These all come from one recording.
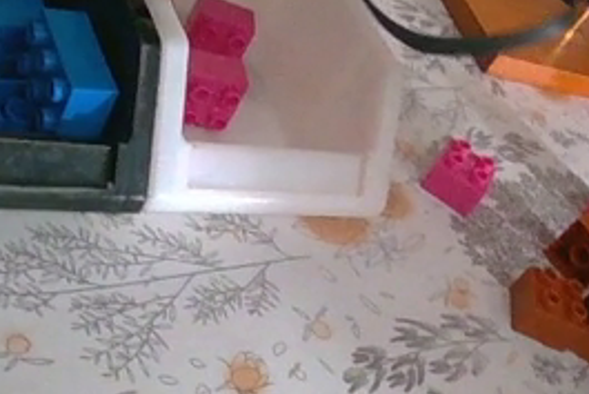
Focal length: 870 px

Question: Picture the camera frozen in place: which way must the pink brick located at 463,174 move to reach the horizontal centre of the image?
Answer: left

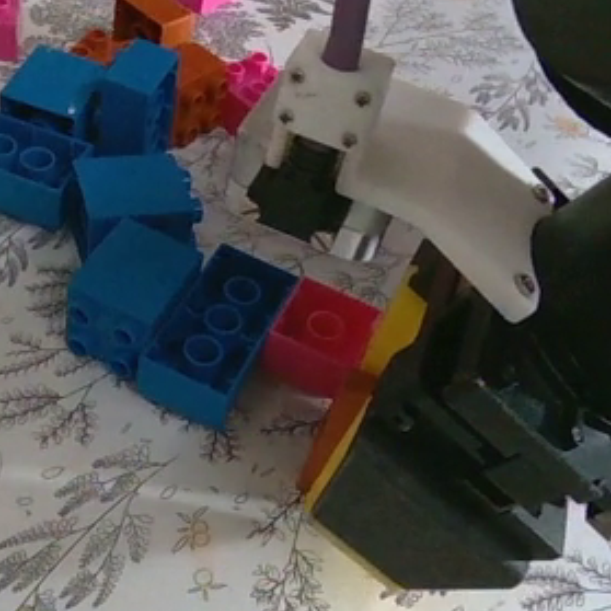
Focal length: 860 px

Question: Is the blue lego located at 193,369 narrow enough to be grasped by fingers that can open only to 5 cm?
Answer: yes

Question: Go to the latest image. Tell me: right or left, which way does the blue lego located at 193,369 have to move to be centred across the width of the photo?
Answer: right

